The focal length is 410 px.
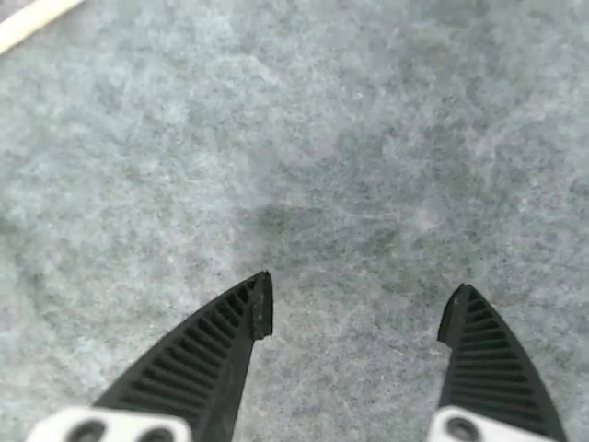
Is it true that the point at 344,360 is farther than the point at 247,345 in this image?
Yes

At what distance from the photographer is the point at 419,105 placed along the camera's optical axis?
0.389ft

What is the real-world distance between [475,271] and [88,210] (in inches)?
4.65

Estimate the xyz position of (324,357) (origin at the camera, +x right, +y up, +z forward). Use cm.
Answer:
(0.7, -4.3, 13.2)

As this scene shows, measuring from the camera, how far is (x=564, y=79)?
0.12 metres

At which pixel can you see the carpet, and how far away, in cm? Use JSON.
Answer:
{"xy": [368, 138], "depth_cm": 12.0}

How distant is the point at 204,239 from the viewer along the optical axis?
0.414 feet

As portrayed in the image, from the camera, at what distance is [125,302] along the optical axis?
0.425 feet

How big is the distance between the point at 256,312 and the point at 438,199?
0.06m

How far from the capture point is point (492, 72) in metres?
0.12

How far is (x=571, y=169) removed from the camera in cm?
12.1

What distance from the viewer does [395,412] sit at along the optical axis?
134 mm

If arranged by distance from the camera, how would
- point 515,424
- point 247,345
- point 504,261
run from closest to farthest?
point 515,424, point 247,345, point 504,261

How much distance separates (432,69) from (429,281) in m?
0.06

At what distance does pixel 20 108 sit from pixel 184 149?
49mm

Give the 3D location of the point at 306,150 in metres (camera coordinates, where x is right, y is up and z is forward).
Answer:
(0.001, 0.021, 0.121)

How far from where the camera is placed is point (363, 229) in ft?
0.41

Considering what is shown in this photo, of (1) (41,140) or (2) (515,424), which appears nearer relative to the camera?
(2) (515,424)
